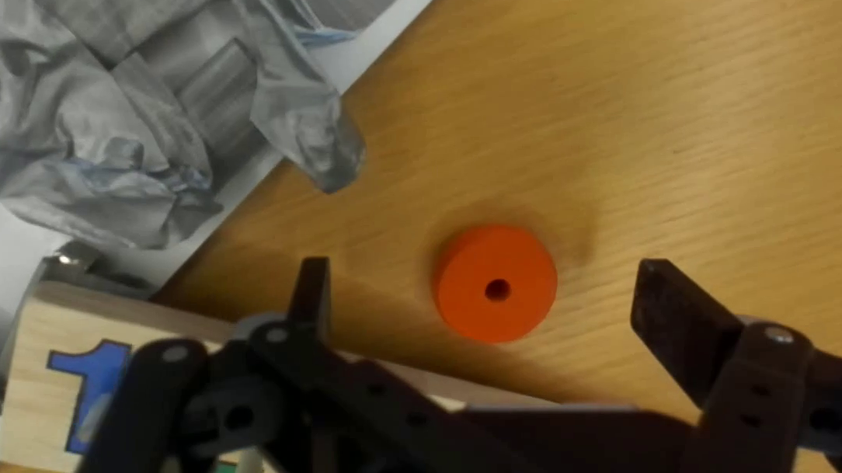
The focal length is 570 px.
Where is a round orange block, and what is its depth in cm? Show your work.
Location: (496, 273)
Opposite edges: (434, 284), (556, 284)
Apparent span = 556 - 434 = 122 px
True span ≈ 3.6 cm
Depth = focal length * true span / apparent span = 570 * 3.6 / 122 = 16.8 cm
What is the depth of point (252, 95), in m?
0.139
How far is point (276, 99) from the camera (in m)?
0.133
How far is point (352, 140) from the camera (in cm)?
13.7
